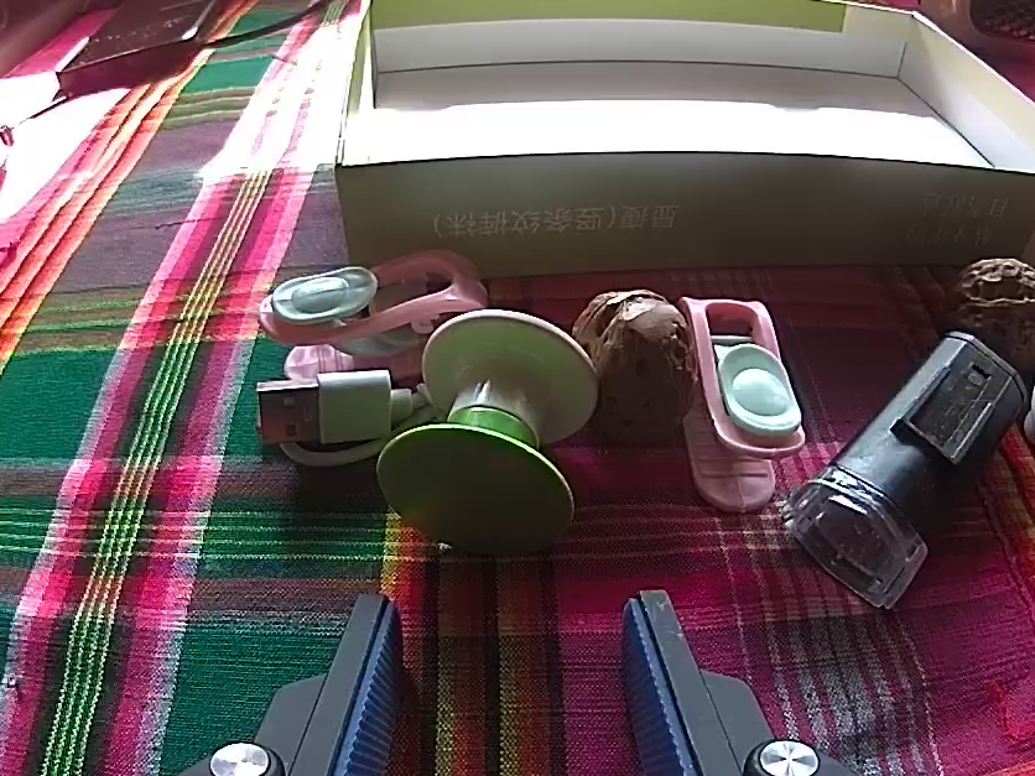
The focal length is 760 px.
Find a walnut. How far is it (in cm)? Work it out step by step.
Location: (630, 329)
Edge pixels: (626, 291), (643, 443)
Size in the image = √((643 - 626)² + (443 - 291)²) = 153 px
Real size ≈ 3.0 cm
Depth = focal length · real size / size in the image = 760 · 3.0 / 153 = 14.9 cm
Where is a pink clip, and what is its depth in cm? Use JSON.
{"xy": [740, 441], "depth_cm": 13.0}
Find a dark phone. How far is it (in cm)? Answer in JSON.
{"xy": [149, 34], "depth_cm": 31.8}
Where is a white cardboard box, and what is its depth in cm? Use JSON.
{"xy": [520, 129], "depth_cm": 24.5}
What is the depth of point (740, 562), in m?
0.136
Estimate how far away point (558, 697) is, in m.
0.120
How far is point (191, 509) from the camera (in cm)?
14.6
